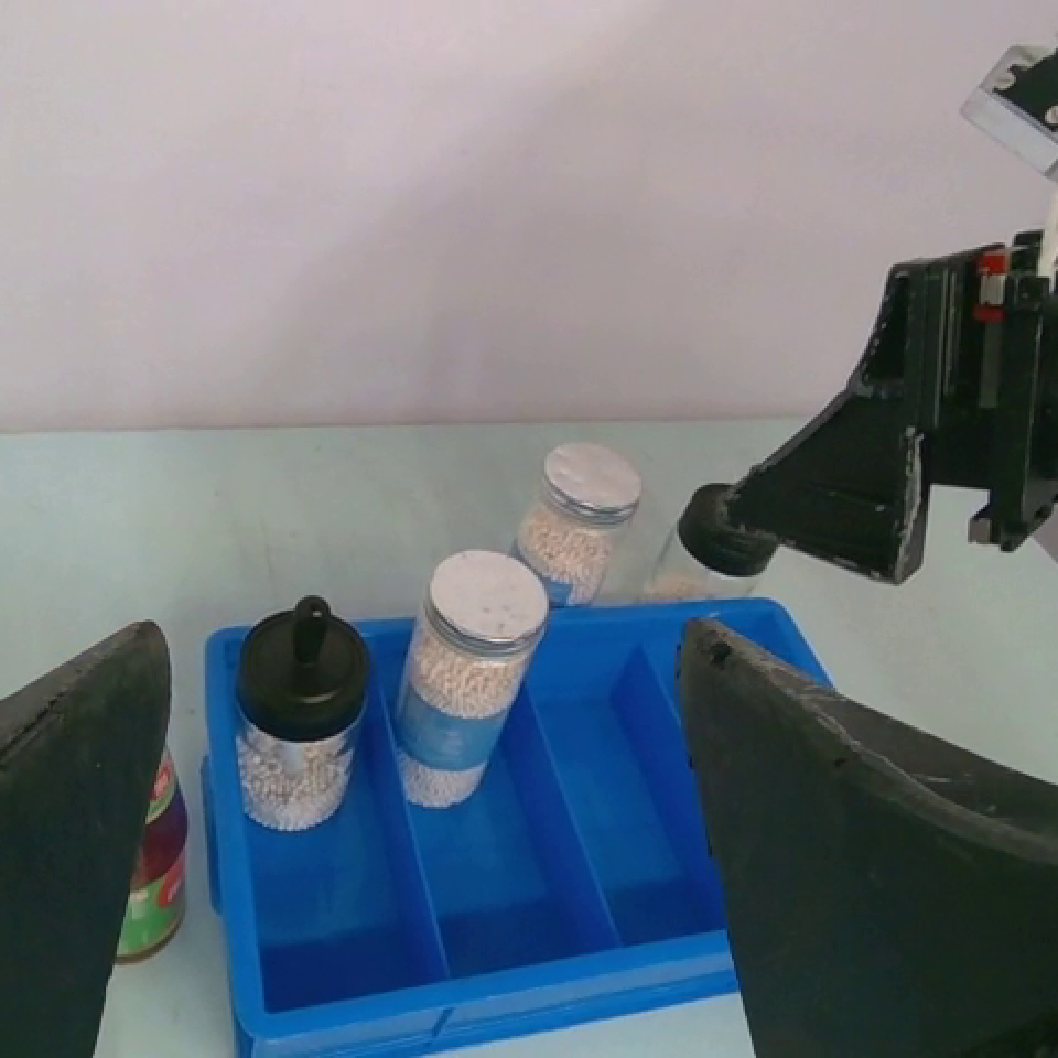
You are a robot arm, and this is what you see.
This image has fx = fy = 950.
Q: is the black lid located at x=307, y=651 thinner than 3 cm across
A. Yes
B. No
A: B. No
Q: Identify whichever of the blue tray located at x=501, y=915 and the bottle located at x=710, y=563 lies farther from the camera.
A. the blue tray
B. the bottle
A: B. the bottle
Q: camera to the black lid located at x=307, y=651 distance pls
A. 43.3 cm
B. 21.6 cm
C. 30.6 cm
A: A. 43.3 cm
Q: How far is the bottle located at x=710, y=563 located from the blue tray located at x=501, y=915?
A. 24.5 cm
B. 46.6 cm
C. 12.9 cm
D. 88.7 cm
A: A. 24.5 cm
